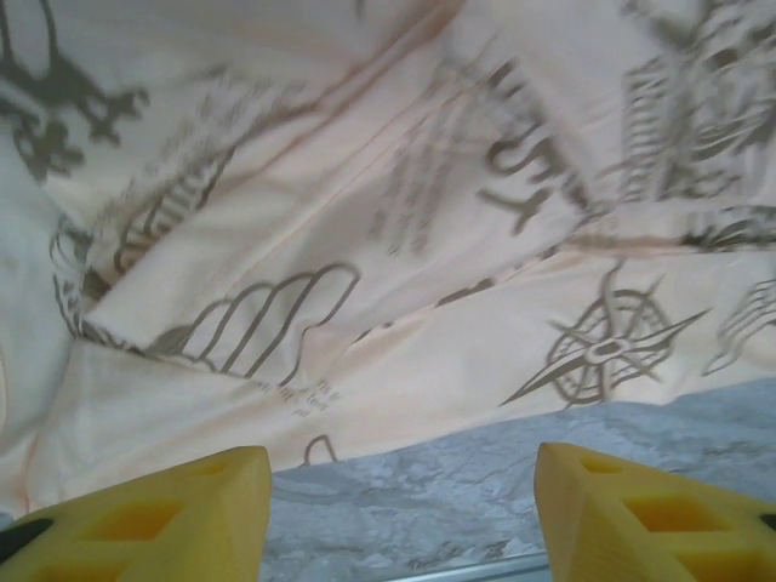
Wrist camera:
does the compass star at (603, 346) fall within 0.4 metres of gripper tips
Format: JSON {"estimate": true}
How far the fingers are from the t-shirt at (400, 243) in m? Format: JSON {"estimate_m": 0.091}
